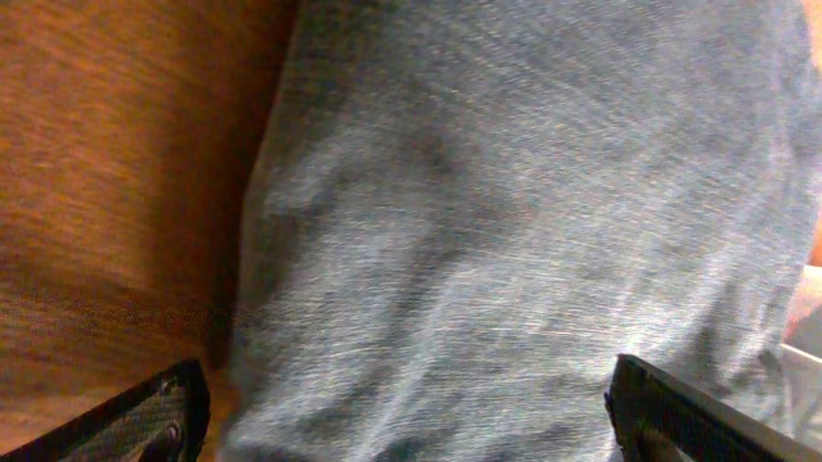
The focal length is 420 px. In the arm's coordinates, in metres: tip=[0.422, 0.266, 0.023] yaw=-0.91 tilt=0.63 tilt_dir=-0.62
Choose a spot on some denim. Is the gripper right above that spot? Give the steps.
Denim: pixel (515, 220)
Where the gripper would land: (400, 371)
Error right in the image ≈ 0.036 m
Error up in the image ≈ 0.032 m
Image right, in the arm's axes = (cos(yaw), sin(yaw)) = (cos(-0.91), sin(-0.91)) = (0.614, -0.790)
Image up, in the arm's axes = (-sin(yaw), cos(yaw)) = (0.790, 0.614)
Move = error right × image right + error up × image up = 0.036 × (0.614, -0.790) + 0.032 × (0.790, 0.614) = (0.047, -0.009) m
Target = tip + move = (0.422, 0.266) + (0.047, -0.009) = (0.469, 0.257) m
Length of the move = √(0.047² + (-0.009)²) = 0.048 m
Lined up (within 0.02 m)? 0.048 ≥ 0.02, so no
